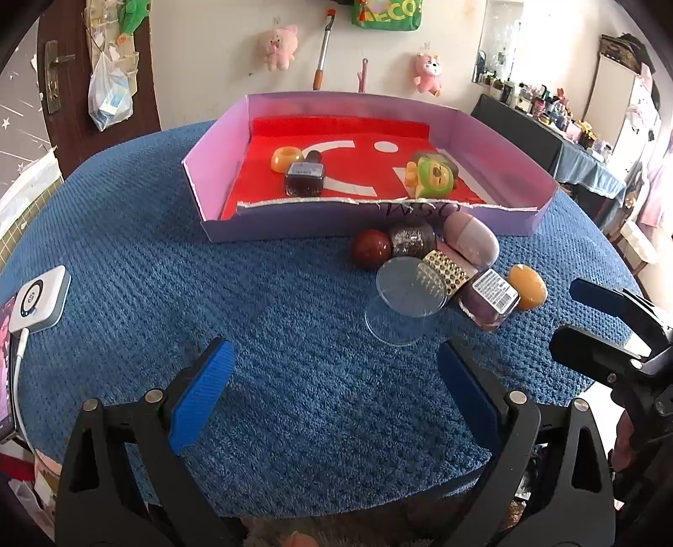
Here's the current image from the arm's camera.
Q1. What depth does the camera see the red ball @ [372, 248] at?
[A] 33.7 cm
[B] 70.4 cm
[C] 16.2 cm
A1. C

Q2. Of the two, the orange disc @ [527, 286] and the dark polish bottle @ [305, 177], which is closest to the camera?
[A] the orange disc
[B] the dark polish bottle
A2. A

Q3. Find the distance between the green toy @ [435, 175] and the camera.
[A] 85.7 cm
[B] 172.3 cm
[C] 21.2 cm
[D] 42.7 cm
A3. C

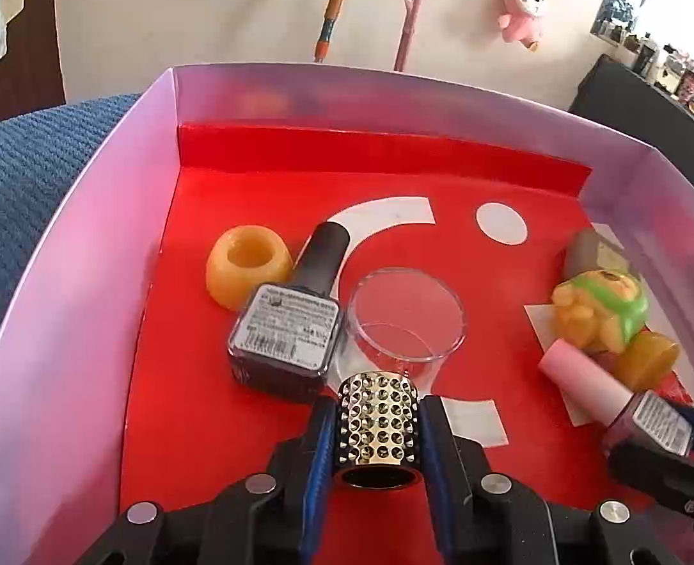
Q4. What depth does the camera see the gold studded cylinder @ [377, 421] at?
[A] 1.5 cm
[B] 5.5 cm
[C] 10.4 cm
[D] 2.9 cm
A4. C

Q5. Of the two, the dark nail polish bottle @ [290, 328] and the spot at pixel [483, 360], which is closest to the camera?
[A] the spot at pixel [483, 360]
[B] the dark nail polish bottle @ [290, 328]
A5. B

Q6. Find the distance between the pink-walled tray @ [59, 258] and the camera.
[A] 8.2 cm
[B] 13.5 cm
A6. A

